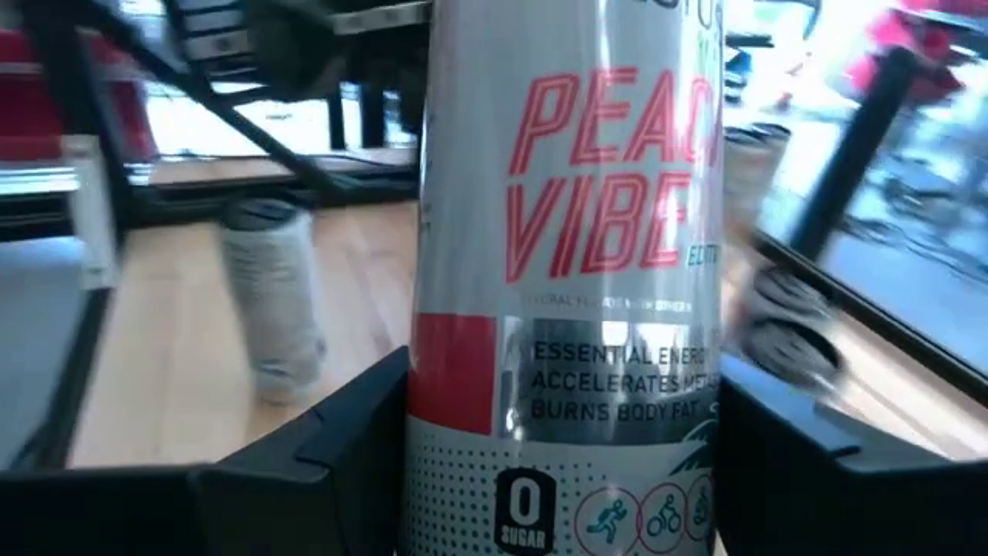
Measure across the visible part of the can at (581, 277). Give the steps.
Actual size ≈ 5.0 cm
Edges: (418, 272), (719, 282)
Apparent size = √((719 - 418)² + (282 - 272)²) = 301 px
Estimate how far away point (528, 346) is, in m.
0.07
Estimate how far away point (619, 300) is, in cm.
7.4
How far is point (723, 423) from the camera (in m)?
0.08
